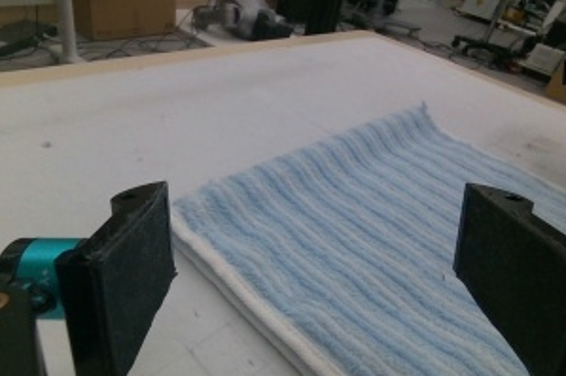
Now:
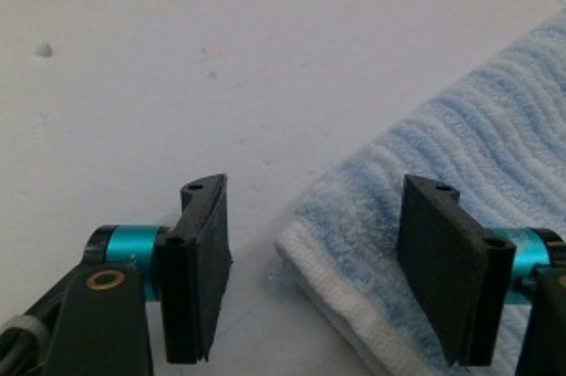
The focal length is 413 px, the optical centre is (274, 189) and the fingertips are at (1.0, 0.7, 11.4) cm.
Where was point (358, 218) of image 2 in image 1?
[202, 204]
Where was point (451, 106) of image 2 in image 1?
[257, 168]
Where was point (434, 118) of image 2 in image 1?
[247, 171]
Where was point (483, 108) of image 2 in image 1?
[272, 169]
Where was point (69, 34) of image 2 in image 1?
[61, 138]
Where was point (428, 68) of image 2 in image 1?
[256, 160]
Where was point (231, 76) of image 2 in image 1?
[151, 160]
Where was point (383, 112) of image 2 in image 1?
[226, 173]
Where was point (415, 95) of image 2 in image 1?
[244, 167]
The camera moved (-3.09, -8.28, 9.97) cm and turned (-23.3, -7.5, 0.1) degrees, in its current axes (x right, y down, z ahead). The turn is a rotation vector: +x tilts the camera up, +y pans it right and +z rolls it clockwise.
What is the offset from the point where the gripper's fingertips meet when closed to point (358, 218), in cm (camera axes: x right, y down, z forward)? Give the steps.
Same point in image 1: (202, 204)
Lens distortion: small
Corrected for the turn = (202, 204) rotated by (23.3, 7.5, -0.1) degrees = (254, 30)
Disparity in y = 30 - 218 = -188 px
Pixels from centre = 30 - 189 = -159 px
Depth = (focal length * move down - pixels from centre * move ahead) / disparity = (413 * (-8.28) - (-159) * 9.97) / (-188) = (-3419.64 - (-1585.23)) / (-188) = -1834.41 / (-188) = 9.8 cm
Right of the camera = (x - centre x) * depth / focal length = (358 - 274) * 9.8 / 413 = 2.0 cm
Down from the camera = (y - centre y) * depth / focal length = (218 - 189) * 9.8 / 413 = 0.7 cm
From the fingertips = (right, down, depth) - fingertips = (2.0, 0.7, 9.8) - (1.0, 0.7, 11.4) = (1.0, 0.0, -1.6) cm
Between the fingers? yes
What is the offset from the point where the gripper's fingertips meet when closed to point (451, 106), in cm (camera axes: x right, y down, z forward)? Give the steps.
Same point in image 1: (257, 168)
Lens distortion: small
Corrected for the turn = (257, 168) rotated by (23.3, 7.5, -0.1) degrees = (313, -15)
Disparity in x = 313 - 451 = -138 px
Pixels from centre = 313 - 274 = 39 px
Depth = (focal length * move right - pixels from centre * move ahead) / disparity = (413 * (-3.09) - 39 * 9.97) / (-138) = (-1276.17 - 388.83) / (-138) = -1665 / (-138) = 12.1 cm
Right of the camera = (x - centre x) * depth / focal length = (451 - 274) * 12.1 / 413 = 5.2 cm
Down from the camera = (y - centre y) * depth / focal length = (106 - 189) * 12.1 / 413 = -2.4 cm
From the fingertips = (right, down, depth) - fingertips = (5.2, -2.4, 12.1) - (1.0, 0.7, 11.4) = (4.2, -3.1, 0.7) cm
Between the fingers? no
